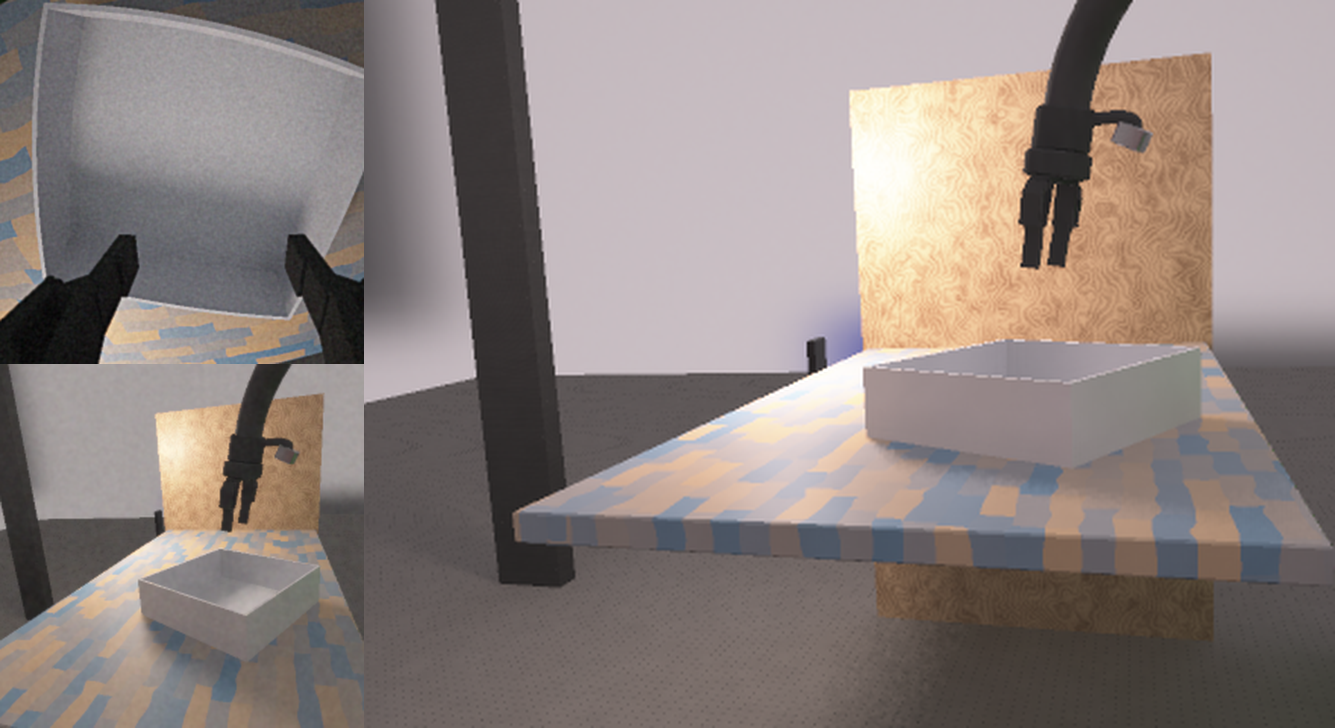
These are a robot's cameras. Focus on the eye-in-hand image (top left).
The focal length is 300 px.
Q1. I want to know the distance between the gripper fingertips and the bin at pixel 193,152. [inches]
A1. 7.3 inches

